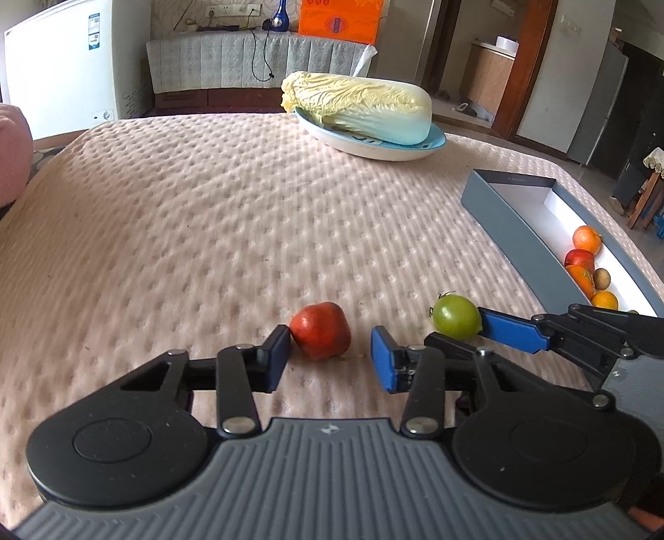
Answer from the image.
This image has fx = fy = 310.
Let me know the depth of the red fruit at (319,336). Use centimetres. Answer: Approximately 15.1 cm
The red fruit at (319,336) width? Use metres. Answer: Approximately 0.029 m
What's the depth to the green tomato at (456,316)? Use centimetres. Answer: Approximately 17.3 cm
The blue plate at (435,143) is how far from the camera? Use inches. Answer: Approximately 14.5 in
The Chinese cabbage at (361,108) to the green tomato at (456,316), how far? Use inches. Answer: Approximately 11.1 in
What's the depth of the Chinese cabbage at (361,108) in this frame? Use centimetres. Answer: Approximately 34.5 cm
